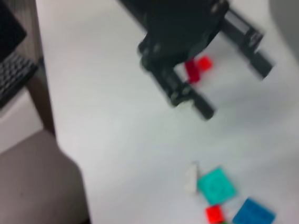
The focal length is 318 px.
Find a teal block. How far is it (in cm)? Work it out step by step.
Position in the image: (215, 186)
Endpoints: (206, 174), (225, 200)
Span in pixels = √((225 - 206)² + (200 - 174)²) = 32 px
True span ≈ 3.5 cm
Distance = focal length × true span / span in pixels = 318 × 3.5 / 32 = 34.8 cm
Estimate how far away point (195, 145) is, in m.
0.376
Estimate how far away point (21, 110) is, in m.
0.739
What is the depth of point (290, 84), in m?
0.388
